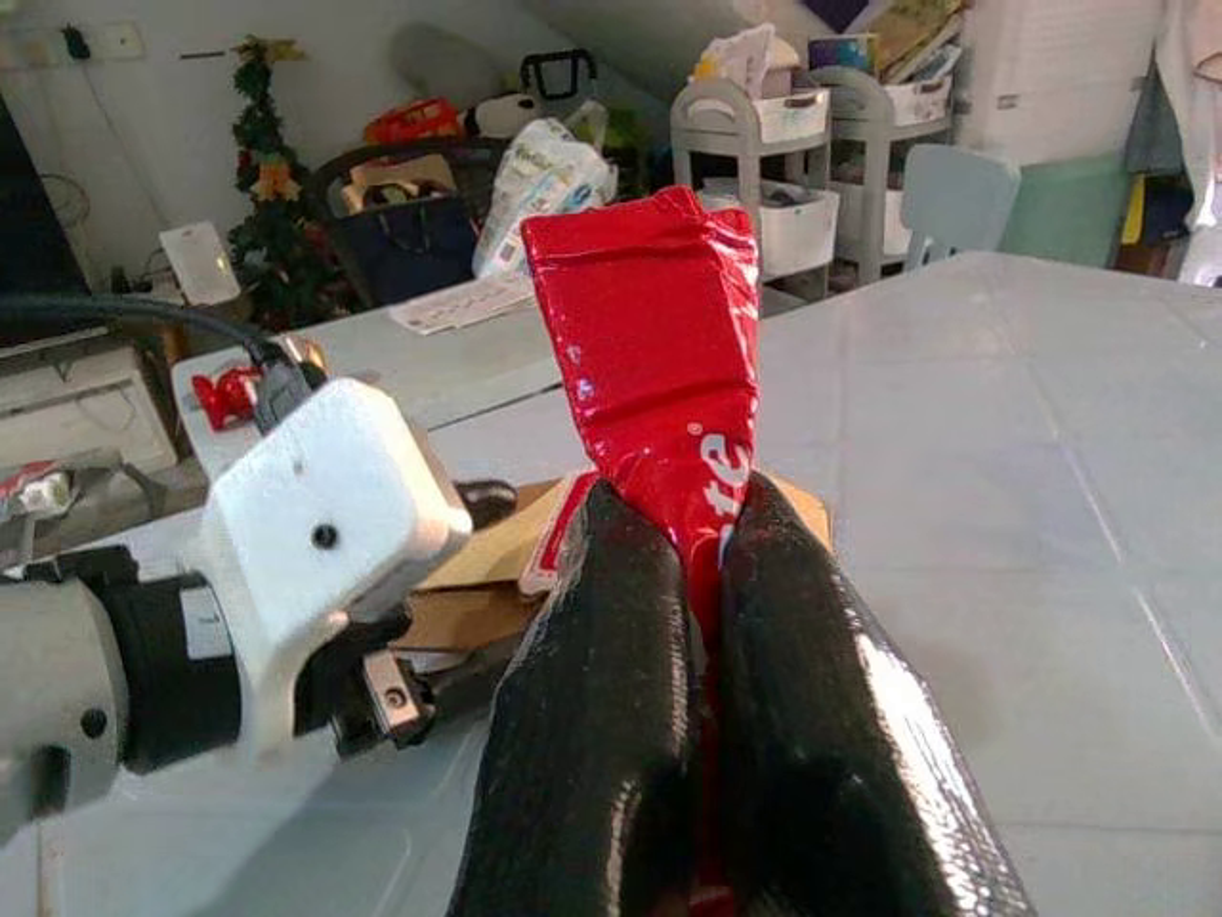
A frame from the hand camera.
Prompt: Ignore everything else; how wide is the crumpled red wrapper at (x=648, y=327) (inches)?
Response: 0.8 inches

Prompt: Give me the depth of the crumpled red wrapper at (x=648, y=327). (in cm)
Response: 9.3 centimeters

